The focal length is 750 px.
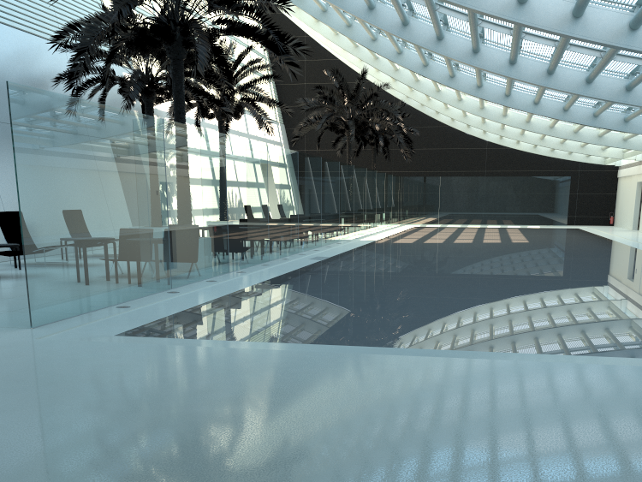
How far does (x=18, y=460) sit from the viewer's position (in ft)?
13.6

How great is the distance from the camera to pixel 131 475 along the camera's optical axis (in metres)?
3.90

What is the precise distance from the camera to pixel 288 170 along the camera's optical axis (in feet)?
64.3

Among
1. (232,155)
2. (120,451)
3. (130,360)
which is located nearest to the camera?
(120,451)

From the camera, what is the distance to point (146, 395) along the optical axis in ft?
18.3

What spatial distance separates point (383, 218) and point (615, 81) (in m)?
18.6

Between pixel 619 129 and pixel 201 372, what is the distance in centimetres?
2182

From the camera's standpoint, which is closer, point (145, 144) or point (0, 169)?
point (145, 144)

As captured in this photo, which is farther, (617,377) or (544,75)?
(544,75)

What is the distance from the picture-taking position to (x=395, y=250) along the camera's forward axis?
22.7 metres

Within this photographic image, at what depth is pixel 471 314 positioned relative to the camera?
999cm

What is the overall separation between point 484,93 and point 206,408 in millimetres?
22230

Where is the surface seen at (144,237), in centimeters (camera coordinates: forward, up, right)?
(1148, 3, -265)

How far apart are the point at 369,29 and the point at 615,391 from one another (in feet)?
67.9

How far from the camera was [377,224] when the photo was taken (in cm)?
3521

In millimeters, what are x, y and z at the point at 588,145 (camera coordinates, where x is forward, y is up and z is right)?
(36637, 4375, 12632)

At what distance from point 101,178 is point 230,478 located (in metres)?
7.18

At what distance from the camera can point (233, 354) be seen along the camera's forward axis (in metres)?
7.11

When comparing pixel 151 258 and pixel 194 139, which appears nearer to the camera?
pixel 151 258

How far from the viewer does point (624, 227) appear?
39403mm

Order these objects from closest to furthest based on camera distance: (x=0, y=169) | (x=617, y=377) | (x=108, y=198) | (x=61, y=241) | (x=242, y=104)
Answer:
(x=617, y=377), (x=61, y=241), (x=108, y=198), (x=0, y=169), (x=242, y=104)

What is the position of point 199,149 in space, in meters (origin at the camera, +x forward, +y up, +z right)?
(13.71, 1.56, -2.14)

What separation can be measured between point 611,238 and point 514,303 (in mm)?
20665
